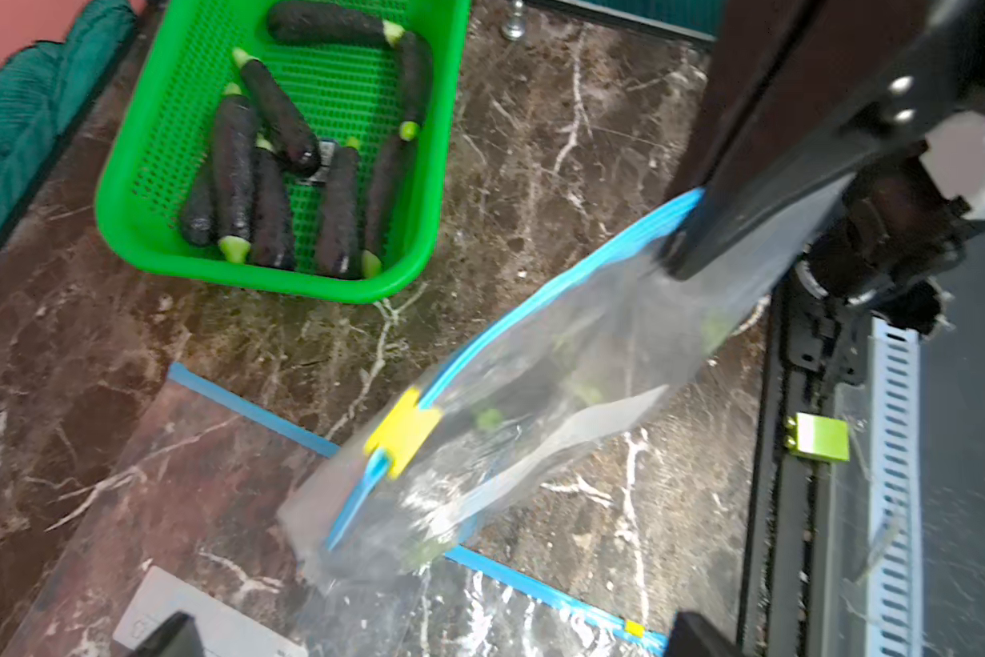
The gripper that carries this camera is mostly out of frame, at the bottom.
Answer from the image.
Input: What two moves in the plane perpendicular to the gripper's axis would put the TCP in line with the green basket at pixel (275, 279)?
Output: Move 11.3 centimeters to the left and 5.5 centimeters down.
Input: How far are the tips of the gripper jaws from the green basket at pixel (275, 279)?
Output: 33.1 centimeters away.
